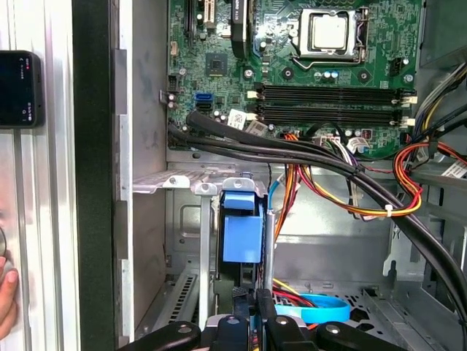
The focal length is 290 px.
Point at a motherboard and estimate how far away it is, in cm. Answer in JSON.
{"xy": [271, 69], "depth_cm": 28.8}
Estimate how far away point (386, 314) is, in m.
0.281
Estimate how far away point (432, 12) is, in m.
0.280
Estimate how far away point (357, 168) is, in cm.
23.3
